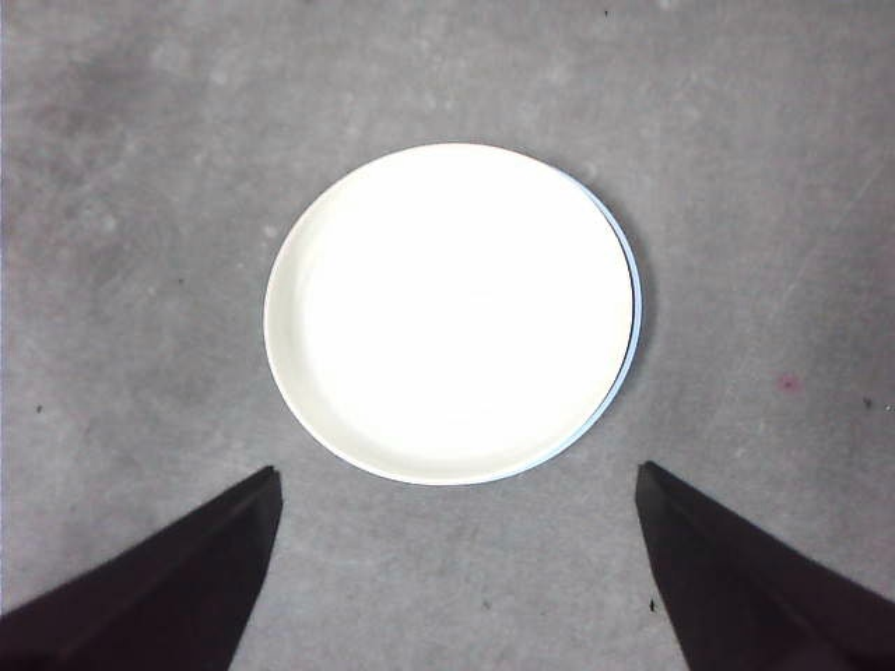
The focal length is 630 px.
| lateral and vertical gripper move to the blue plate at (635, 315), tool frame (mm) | right 94 / down 41 |
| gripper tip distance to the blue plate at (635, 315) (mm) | 237 |
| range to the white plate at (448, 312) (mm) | 375 |
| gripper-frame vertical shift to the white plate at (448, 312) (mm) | down 52 |
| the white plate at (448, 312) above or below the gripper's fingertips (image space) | above |
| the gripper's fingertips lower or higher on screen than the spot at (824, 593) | higher |
